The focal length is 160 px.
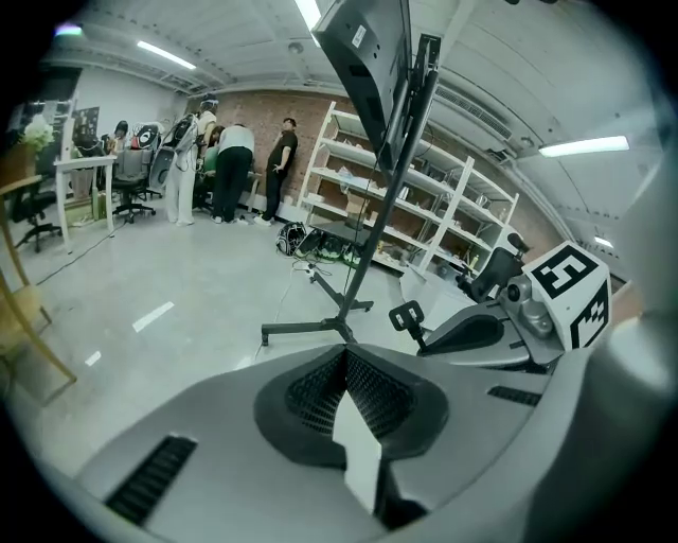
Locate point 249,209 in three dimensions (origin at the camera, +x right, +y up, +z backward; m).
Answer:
(-1.765, 1.152, -2.767)

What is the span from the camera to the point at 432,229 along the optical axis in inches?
100.78

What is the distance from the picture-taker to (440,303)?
3.893 ft

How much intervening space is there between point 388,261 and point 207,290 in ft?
6.99

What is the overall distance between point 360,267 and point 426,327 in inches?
37.24

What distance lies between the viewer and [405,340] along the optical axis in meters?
1.14

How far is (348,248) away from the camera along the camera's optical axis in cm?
205.9

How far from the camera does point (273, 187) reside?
2.21 metres

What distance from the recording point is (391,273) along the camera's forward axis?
2479 millimetres

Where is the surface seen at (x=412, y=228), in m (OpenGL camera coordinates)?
(1.272, 0.708, -2.639)

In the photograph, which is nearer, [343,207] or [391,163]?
[391,163]

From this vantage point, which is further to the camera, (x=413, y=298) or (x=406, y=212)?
(x=406, y=212)

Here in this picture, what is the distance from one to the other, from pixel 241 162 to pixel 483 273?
3.14 metres

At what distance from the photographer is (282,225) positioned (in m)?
2.73

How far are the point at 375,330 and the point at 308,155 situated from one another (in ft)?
9.39

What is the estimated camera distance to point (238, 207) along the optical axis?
2.83 m

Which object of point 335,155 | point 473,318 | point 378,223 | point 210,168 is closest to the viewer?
point 473,318
